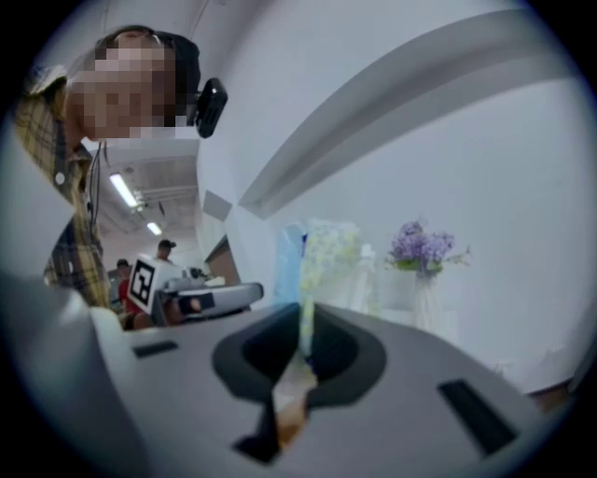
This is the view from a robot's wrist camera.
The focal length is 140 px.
Q: camera to the spot at <418, 159> distance pls
Answer in mm.
A: roughly 310 mm
Q: camera to the spot at <374, 178> distance pls
Answer in mm.
A: roughly 423 mm
Q: camera to the spot at <254, 216> distance pls
Answer in mm.
A: roughly 939 mm
